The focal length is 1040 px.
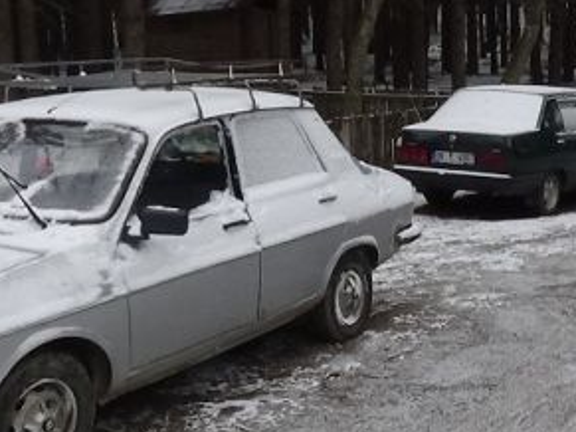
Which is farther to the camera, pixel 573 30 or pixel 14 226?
pixel 573 30

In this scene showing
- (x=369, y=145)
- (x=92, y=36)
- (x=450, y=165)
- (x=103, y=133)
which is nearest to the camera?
(x=103, y=133)

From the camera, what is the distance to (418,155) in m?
12.0

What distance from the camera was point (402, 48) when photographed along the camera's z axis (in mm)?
34166

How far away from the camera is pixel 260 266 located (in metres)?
6.03

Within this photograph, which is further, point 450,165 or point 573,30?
point 573,30

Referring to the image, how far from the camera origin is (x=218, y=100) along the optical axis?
648 centimetres

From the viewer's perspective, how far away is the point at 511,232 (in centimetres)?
1109

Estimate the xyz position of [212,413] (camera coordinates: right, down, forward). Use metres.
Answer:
(-0.41, 1.08, 5.77)

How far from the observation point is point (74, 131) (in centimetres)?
581

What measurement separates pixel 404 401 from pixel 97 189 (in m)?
2.04

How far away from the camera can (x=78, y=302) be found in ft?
15.9

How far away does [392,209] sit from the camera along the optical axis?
7387 millimetres

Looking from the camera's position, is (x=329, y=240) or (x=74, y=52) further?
(x=74, y=52)

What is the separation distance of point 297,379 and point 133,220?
1586 mm

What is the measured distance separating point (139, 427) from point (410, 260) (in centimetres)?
467

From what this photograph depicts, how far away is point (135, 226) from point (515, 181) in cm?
700

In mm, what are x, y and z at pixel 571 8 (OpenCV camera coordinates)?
(9776, -7180, 35545)

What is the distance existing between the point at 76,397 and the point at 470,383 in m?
2.37

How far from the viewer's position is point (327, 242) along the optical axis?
6652 mm

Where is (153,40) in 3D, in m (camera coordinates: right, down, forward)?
(-3.90, -5.16, 31.90)

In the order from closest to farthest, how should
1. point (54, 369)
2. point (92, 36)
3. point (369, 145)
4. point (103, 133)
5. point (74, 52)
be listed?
point (54, 369), point (103, 133), point (369, 145), point (92, 36), point (74, 52)

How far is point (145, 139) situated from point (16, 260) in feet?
3.66
